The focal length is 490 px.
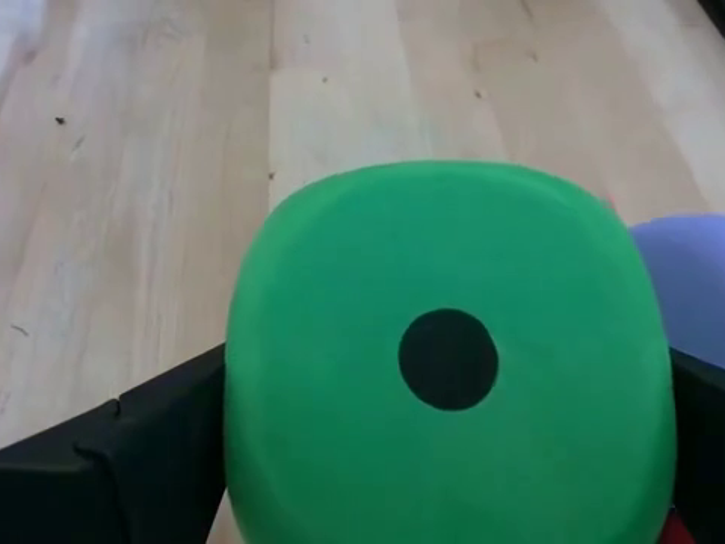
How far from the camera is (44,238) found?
17.3 cm

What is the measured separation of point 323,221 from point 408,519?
0.163ft

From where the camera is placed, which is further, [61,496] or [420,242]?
[420,242]

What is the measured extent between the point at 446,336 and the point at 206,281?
106mm

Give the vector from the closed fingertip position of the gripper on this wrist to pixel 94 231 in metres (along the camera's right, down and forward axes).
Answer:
(-0.108, -0.033, 0.063)

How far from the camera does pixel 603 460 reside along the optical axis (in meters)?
0.073

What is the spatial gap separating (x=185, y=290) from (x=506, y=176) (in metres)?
0.116

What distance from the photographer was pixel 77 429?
0.067m

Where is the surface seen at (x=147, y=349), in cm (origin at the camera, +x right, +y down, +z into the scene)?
(-6.8, 2.5, 15.9)

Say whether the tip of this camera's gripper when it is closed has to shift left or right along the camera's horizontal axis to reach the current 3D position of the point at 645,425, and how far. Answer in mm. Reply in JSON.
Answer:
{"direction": "right", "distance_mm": 28}

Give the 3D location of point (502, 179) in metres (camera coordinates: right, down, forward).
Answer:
(0.025, -0.016, 0.085)

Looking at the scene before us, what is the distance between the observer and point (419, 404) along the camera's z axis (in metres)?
0.076

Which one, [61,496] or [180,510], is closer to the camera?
[61,496]

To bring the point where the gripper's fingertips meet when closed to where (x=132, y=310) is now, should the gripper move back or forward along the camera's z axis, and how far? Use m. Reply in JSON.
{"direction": "forward", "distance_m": 0.054}

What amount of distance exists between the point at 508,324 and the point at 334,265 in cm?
3.0

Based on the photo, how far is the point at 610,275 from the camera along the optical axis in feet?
0.264

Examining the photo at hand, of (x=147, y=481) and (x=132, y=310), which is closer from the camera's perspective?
(x=147, y=481)

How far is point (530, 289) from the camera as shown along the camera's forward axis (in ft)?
0.263

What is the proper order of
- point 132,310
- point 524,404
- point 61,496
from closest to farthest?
point 61,496 < point 524,404 < point 132,310

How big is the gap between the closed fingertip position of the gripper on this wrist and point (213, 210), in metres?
0.099

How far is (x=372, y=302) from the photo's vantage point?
0.267 feet

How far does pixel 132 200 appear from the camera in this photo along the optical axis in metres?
0.173

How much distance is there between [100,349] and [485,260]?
13.3 centimetres

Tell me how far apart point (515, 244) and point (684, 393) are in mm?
39

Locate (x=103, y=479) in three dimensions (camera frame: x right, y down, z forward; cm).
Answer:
(-3.1, 2.5, 6.1)

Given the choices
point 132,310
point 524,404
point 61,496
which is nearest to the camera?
point 61,496

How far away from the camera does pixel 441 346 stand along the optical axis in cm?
7.8
